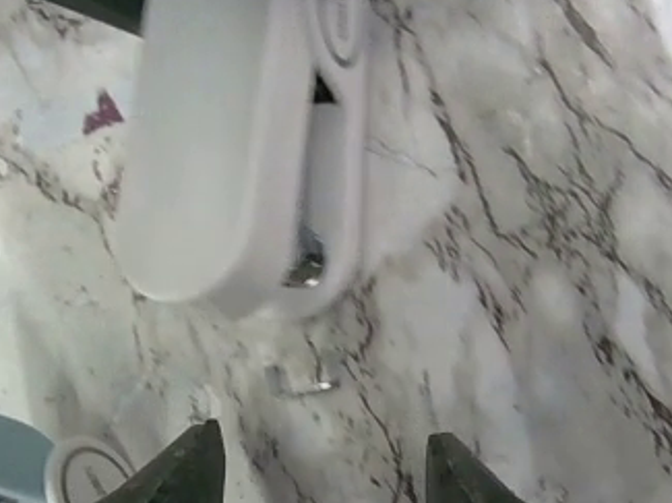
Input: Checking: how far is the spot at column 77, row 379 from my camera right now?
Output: 0.172 metres
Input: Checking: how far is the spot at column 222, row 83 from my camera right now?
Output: 0.114 metres
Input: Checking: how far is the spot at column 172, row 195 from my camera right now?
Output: 0.112 metres
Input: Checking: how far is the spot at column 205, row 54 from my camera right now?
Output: 0.116 metres
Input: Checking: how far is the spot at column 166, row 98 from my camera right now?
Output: 0.116 metres
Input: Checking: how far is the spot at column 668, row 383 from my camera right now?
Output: 0.138 metres
